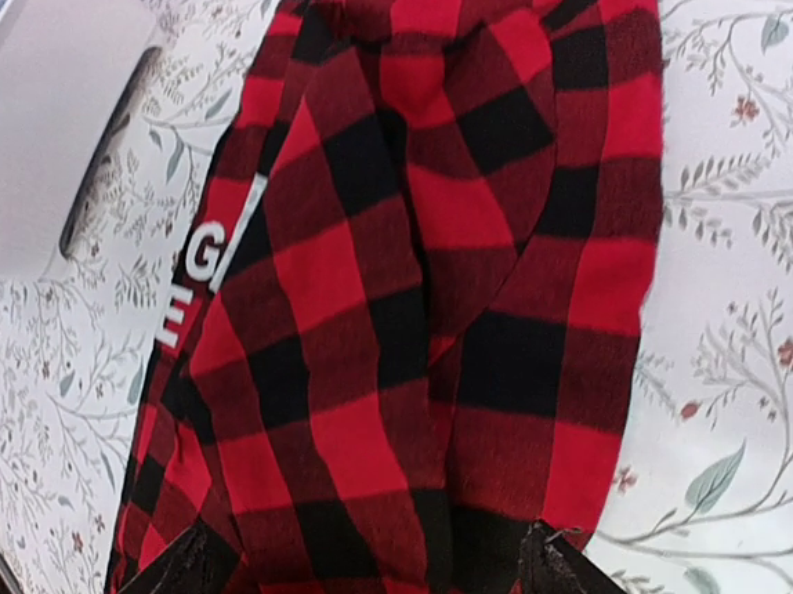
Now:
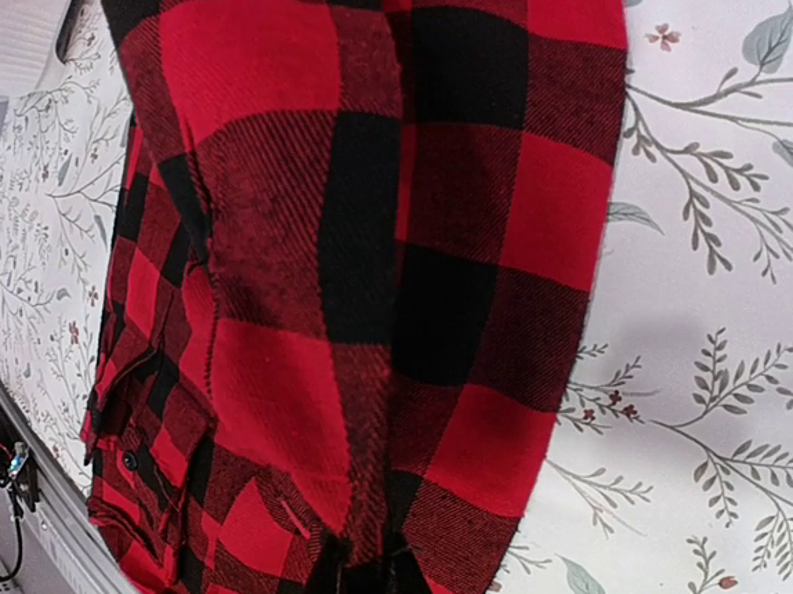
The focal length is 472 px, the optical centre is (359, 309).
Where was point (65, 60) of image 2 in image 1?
[67, 254]
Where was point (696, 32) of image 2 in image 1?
[653, 479]
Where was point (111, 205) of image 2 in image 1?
[119, 454]
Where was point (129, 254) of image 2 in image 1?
[142, 523]
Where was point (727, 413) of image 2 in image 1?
out of view
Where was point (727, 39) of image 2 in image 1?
[677, 486]
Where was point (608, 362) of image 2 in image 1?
out of view
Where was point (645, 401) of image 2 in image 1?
out of view
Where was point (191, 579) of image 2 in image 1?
out of view
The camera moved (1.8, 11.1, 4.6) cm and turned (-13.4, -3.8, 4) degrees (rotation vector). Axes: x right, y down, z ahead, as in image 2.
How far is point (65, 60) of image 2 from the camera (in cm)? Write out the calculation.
Same point in image 1: (67, 254)
Lens distortion: too large to triangulate
Depth by eye ≈ 34.5 cm
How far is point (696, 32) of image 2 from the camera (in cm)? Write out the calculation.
Same point in image 1: (653, 479)
Lens distortion: too large to triangulate
Depth by eye ≈ 10.6 cm
